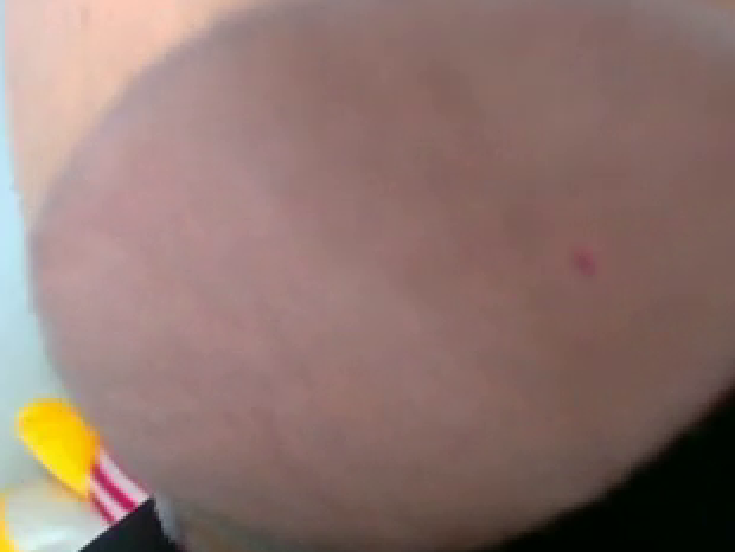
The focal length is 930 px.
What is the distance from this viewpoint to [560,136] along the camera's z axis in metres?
0.051

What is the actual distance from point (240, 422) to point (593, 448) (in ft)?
0.074

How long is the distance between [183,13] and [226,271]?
0.050 ft

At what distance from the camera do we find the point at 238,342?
5.8cm

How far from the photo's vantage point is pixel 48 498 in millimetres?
383

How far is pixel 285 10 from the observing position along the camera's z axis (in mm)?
51

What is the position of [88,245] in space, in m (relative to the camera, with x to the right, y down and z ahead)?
(-0.018, -0.002, 0.058)

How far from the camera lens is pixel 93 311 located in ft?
0.195

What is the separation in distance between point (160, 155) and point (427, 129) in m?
0.016

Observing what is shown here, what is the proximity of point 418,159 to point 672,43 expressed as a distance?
14 mm

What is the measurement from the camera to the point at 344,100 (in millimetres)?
52

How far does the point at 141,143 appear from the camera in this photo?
0.180ft

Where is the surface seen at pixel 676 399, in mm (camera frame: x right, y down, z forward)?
(18, 7, 55)

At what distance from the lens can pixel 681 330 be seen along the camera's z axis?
5.3cm

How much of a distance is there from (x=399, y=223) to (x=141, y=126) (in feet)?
0.054

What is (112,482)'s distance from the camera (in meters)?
0.376

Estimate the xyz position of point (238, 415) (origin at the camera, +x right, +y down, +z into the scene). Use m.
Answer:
(-0.009, 0.009, 0.060)

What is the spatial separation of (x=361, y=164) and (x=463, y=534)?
0.086 feet
